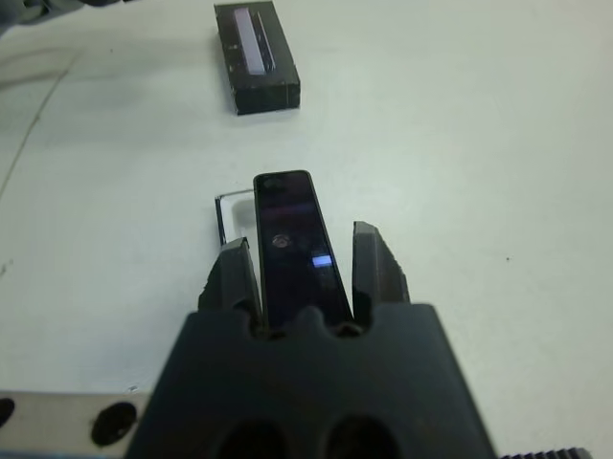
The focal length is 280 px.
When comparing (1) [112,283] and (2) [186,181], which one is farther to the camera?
(2) [186,181]

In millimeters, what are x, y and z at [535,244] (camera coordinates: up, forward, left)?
(1, 212, -164)

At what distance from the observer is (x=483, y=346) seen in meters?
0.18

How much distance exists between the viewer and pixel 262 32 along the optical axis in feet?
0.83

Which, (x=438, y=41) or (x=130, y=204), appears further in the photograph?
(x=438, y=41)

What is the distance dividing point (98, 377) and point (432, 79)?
35.1 cm

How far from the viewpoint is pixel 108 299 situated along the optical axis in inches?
6.92

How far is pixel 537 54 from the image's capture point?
30.2cm

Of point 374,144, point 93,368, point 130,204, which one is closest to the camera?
point 93,368

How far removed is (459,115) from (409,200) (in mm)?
109

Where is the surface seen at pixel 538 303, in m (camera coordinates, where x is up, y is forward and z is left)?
(-0.040, 0.194, -0.153)

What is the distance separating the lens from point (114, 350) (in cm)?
16.5

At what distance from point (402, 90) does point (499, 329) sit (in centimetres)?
21.9

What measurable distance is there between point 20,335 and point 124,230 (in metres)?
0.08

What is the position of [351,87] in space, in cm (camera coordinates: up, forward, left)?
(14.6, 26.2, -3.2)

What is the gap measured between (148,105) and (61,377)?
209mm

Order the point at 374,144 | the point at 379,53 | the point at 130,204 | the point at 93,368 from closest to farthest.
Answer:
the point at 93,368, the point at 130,204, the point at 374,144, the point at 379,53

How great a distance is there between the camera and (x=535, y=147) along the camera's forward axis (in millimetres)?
249

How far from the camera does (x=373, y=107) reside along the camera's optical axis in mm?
254

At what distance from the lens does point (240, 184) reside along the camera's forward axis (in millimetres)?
215

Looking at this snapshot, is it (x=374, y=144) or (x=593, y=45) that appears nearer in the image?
(x=374, y=144)

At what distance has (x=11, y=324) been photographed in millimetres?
166

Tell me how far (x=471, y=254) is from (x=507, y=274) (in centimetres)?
2.7
